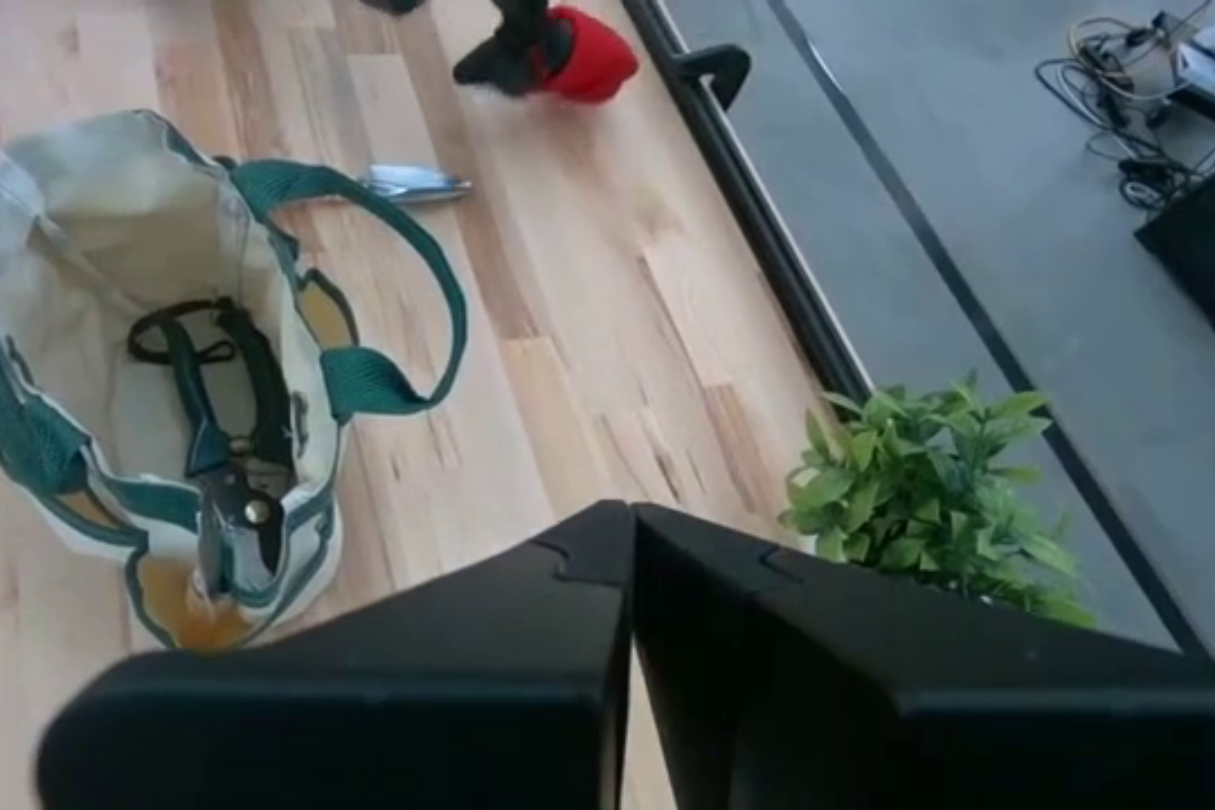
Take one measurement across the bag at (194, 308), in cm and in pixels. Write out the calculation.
Real size ~ 16.9 cm
Edges: (11, 479), (341, 173)
Size in pixels = sqrt((341 - 11)**2 + (479 - 173)**2) = 450 px
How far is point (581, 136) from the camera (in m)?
0.586
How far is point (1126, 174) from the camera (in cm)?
254.6
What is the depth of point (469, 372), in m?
0.456
